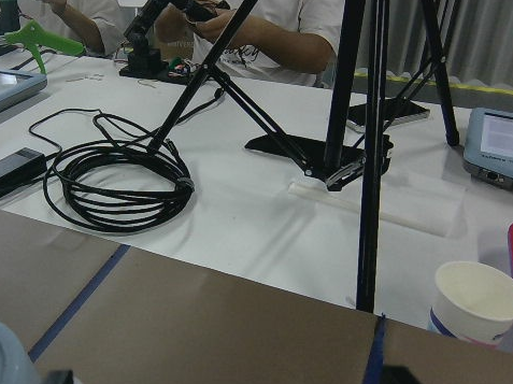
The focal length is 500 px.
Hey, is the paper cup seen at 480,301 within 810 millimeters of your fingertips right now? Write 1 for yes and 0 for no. 1
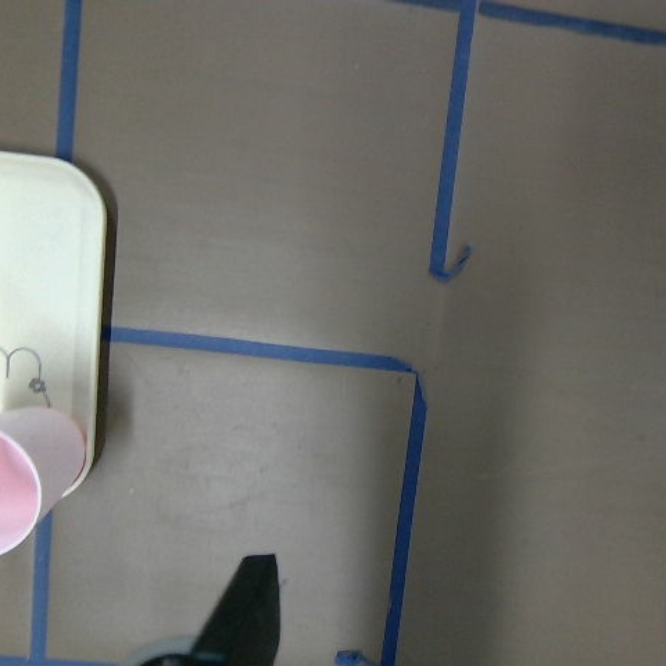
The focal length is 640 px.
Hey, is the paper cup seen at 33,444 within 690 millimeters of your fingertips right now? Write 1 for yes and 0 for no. 1
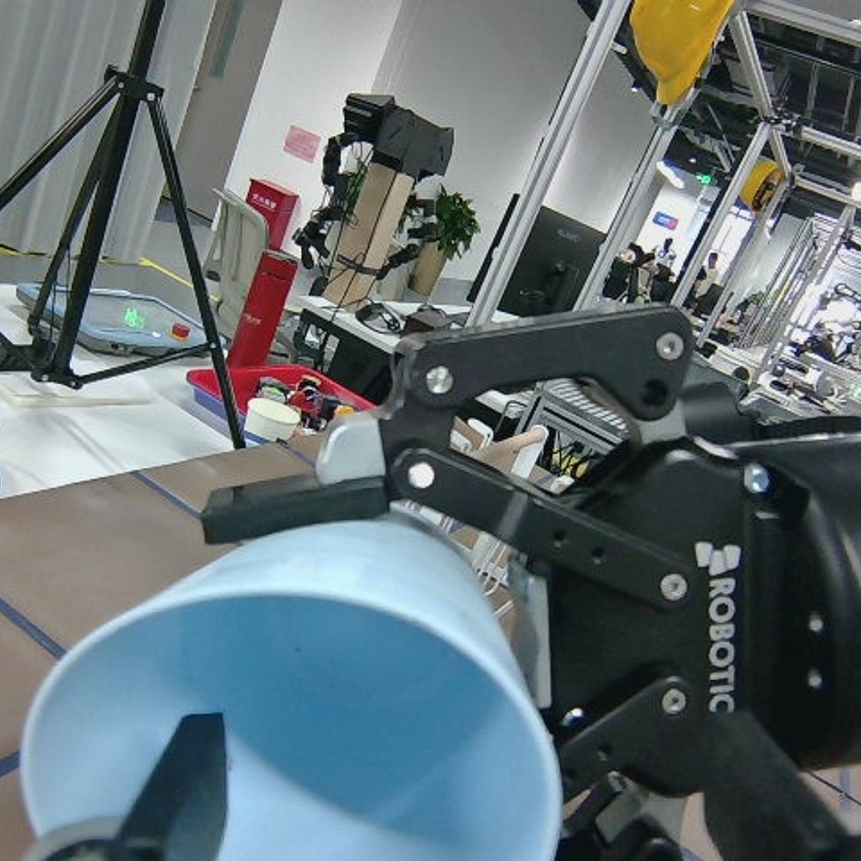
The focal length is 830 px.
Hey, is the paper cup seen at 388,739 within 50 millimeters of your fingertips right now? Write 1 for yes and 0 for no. 1
